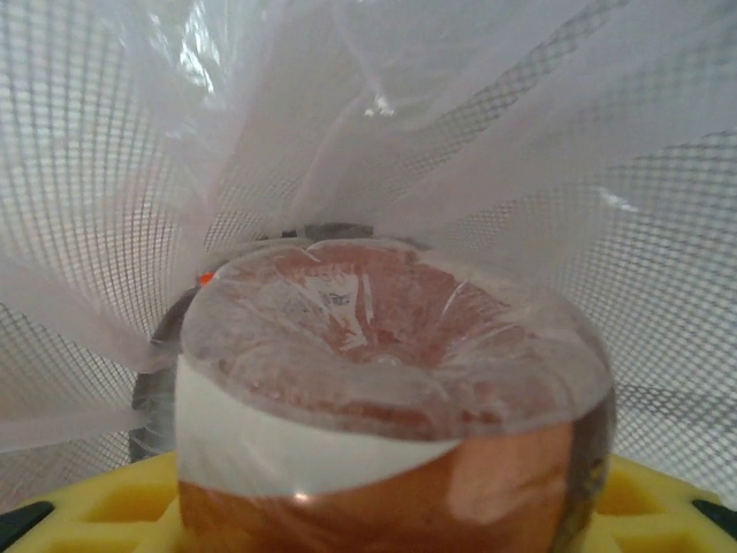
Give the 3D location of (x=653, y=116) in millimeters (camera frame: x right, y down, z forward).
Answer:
(59, -34, 94)

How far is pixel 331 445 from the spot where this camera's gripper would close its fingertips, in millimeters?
44

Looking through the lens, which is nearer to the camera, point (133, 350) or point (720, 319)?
point (720, 319)

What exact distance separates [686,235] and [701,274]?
1.2 centimetres

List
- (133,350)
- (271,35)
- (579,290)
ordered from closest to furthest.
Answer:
(271,35) → (579,290) → (133,350)

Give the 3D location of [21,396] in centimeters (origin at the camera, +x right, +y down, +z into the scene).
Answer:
(-11.5, 3.8, 14.9)

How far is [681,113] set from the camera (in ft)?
0.292

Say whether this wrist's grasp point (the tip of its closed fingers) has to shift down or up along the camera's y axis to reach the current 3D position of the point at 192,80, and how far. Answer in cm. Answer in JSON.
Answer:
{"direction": "up", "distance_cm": 7.5}

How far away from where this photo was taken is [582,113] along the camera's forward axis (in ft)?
0.338

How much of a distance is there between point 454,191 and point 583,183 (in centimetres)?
4.3

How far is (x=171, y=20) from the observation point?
7.6cm

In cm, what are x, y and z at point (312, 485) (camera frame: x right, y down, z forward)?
(-0.7, 2.4, 5.2)

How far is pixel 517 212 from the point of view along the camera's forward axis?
0.153m

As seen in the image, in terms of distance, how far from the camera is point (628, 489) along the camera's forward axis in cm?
6.8

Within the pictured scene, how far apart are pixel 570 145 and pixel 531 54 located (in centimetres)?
3.0

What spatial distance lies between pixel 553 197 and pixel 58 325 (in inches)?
6.46

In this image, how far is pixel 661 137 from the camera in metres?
0.097

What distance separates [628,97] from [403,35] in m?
0.048

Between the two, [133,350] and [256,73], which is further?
[133,350]

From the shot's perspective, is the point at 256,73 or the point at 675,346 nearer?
the point at 256,73

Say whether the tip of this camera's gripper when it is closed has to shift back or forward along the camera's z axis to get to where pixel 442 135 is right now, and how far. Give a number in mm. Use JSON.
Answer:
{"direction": "forward", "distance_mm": 31}

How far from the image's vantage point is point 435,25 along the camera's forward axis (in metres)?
0.086

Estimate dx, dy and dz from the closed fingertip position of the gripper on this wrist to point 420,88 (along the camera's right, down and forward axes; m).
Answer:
(0.012, -0.081, 0.012)

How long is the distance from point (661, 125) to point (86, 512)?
0.405 ft

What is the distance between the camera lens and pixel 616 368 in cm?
16.1

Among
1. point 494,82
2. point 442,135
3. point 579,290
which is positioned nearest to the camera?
point 494,82

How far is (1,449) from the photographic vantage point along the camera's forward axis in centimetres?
14.4
